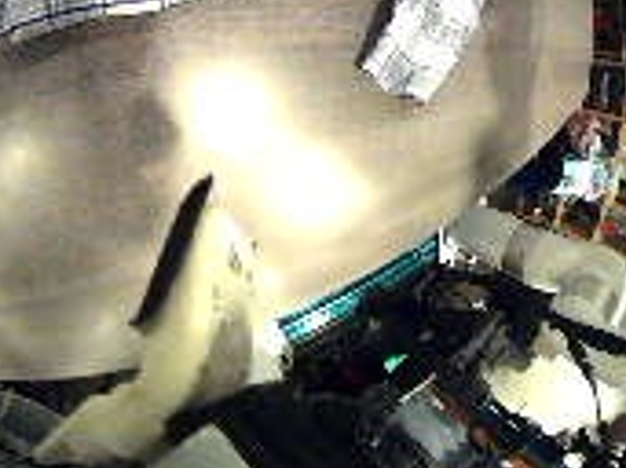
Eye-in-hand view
**Question:** What's the range from the camera to the spot at x=477, y=63?
**Answer:** 23.7 centimetres.

**Question:** how far past the spot at x=250, y=60 is the spot at x=323, y=188, depth-wise
**Answer:** 7.4 centimetres.

**Question:** Would the spot at x=214, y=53 be farther from the viewpoint than the spot at x=302, y=268? (Y/N)
**Answer:** N.

**Question:** I want to know how far the spot at x=433, y=191 is from the camera.
**Answer:** 29.3 centimetres.

**Question:** Please report the distance between the lens and the spot at x=305, y=199.
**Answer:** 22.3 centimetres.

**Question:** The spot at x=214, y=53 and the spot at x=433, y=191: distance?
**Answer:** 25.9 centimetres.

